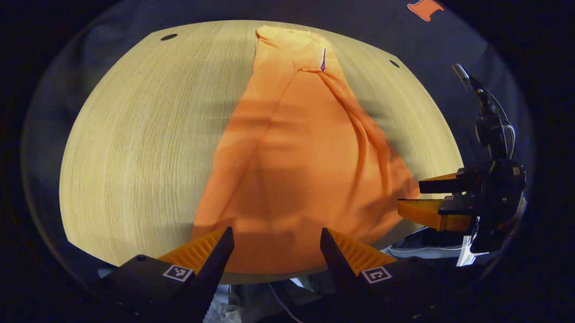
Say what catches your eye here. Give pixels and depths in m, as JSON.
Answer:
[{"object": "orange shirt", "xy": [289, 180], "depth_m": 0.188}, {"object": "wooden table", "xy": [140, 142], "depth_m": 0.161}]

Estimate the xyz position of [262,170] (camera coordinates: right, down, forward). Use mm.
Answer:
(-28, 11, 184)

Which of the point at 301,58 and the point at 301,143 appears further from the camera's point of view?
the point at 301,58

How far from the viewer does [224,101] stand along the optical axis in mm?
209

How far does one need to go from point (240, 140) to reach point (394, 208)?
0.784 feet

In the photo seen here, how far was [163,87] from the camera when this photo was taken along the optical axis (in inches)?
7.86

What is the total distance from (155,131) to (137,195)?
97 millimetres

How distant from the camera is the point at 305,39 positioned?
1.180 feet

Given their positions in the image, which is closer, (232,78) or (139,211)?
(139,211)

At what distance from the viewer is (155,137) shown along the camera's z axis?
169 mm

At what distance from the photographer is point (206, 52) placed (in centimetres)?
25.6

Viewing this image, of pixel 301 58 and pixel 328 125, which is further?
pixel 301 58

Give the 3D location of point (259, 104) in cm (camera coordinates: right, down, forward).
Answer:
(-3.8, -8.8, 21.6)

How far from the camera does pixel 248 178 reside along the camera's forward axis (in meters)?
0.18

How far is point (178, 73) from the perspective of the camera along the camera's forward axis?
219mm

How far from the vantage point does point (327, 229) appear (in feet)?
0.46

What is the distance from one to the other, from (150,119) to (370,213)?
33.5 centimetres

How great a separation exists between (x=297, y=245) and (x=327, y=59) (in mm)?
412
